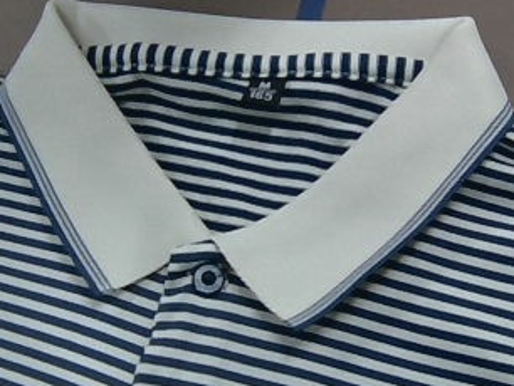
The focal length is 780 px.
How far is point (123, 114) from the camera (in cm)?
30.1
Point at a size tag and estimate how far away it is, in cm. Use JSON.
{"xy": [264, 93], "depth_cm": 28.2}
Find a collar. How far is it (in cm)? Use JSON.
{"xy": [118, 210], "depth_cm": 27.9}
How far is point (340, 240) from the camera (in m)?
0.266
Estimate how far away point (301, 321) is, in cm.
25.4
